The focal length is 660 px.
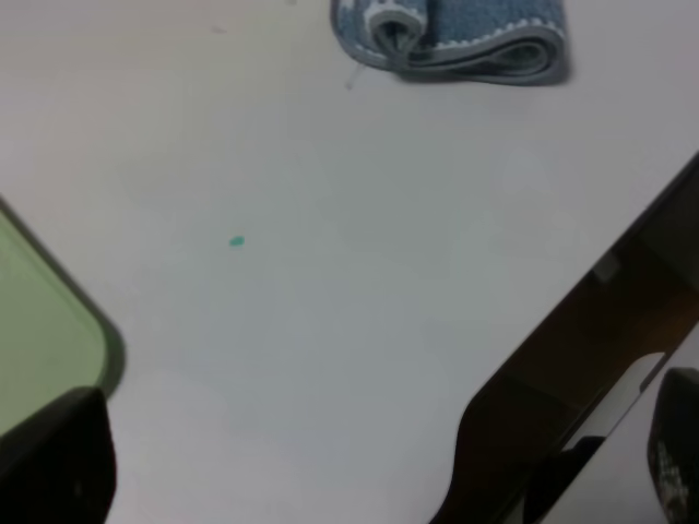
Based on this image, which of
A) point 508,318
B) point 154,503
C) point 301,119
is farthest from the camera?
point 301,119

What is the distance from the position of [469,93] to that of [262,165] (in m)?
0.154

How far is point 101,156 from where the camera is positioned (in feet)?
1.341

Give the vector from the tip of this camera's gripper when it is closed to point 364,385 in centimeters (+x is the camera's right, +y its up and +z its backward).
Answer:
(0.2, -3.3, -22.8)

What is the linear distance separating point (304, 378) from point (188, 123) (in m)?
0.186

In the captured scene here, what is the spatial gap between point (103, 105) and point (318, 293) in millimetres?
190

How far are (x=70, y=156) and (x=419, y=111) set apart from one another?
22.4 cm

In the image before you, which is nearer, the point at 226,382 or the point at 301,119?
the point at 226,382

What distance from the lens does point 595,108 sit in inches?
18.28

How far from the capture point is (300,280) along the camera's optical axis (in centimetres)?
37.9

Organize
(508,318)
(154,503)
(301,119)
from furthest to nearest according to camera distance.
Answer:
(301,119), (508,318), (154,503)

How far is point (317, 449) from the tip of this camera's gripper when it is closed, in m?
0.221

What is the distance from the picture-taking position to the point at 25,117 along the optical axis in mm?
418

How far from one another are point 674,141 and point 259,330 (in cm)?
31.0

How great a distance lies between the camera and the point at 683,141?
0.457m

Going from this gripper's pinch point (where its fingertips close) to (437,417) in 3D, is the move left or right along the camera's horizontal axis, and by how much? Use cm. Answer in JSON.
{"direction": "right", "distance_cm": 4.0}

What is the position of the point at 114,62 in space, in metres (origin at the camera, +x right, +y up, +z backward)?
(-0.160, 0.136, -0.445)

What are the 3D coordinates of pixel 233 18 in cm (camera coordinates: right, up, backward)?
(-8.6, 17.6, -47.2)

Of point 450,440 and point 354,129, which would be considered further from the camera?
point 354,129

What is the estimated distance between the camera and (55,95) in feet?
1.405

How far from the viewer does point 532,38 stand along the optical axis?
42.0 centimetres

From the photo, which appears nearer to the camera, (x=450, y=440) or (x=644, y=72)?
(x=450, y=440)

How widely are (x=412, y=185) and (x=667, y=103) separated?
0.202 metres

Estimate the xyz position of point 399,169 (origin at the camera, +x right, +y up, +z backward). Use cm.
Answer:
(2.8, 6.2, -42.5)

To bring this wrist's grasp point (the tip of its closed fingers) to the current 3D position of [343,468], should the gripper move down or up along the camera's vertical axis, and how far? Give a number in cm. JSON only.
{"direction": "down", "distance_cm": 7.1}

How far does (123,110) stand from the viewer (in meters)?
0.427

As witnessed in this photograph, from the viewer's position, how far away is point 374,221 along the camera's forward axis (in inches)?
15.86
